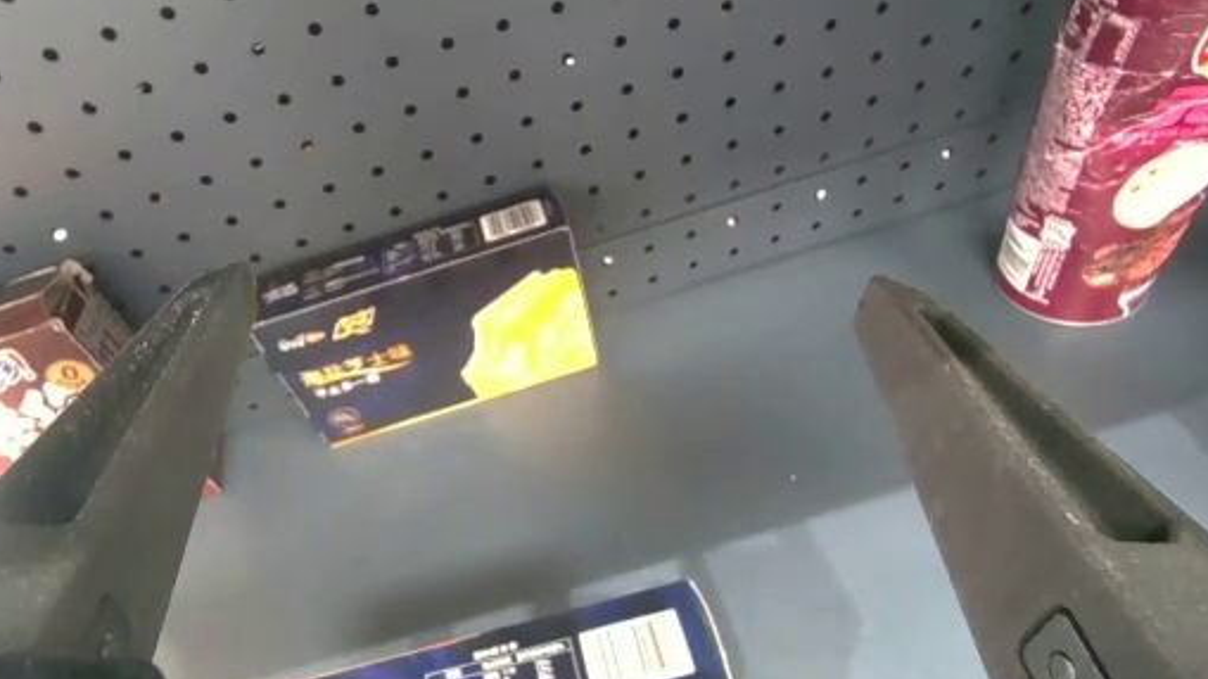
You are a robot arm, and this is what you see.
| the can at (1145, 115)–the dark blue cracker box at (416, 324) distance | 32.4 cm. |
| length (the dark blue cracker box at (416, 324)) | 16.3 cm. |
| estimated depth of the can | 30.7 cm. |
